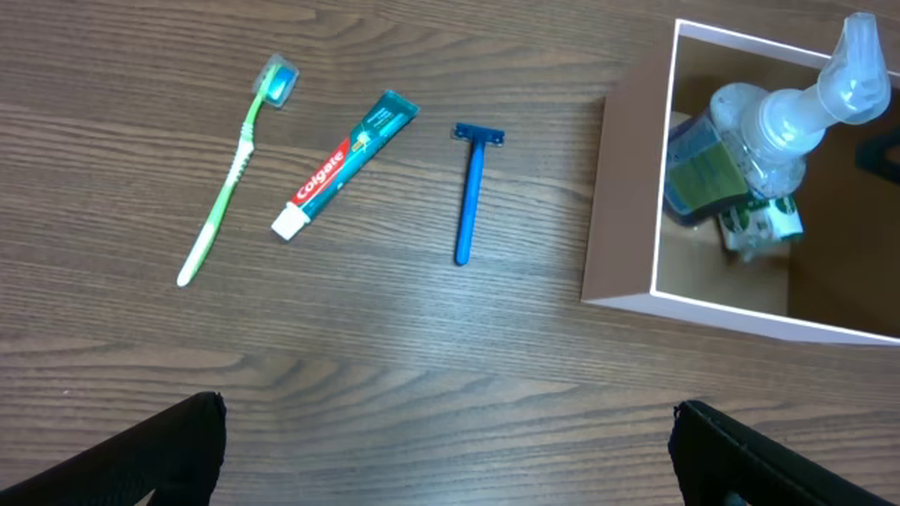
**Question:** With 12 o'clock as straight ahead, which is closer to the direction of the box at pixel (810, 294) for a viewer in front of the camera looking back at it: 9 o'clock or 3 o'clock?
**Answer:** 9 o'clock

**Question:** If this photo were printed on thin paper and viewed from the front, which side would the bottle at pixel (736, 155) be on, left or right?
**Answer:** right

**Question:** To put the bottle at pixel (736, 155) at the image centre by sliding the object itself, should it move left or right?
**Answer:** left

